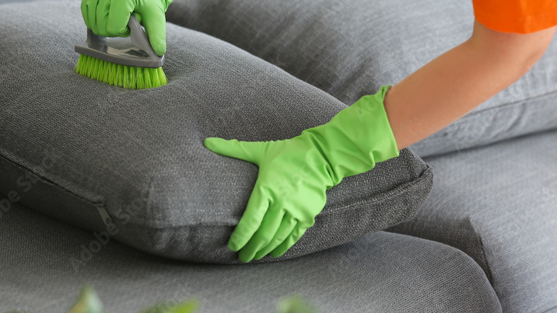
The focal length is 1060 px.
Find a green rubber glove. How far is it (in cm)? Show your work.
Position in the image: (305, 174)
Edge pixels: (229, 241), (389, 87)
Apparent size = √((389 − 229)² + (241 − 87)²) = 222 px
True size ≈ 27.3 cm
Depth = focal length × true size / apparent size = 1060 × 27.3 / 222 = 130.4 cm
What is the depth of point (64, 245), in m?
1.39
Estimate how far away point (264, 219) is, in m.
1.30
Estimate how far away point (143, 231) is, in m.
1.27
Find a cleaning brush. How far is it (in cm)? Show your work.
Position in the image: (121, 60)
Edge pixels: (74, 50), (162, 69)
Apparent size = √((162 − 74)² + (69 − 50)²) = 90 px
True size ≈ 12.4 cm
Depth = focal length × true size / apparent size = 1060 × 12.4 / 90 = 146.0 cm
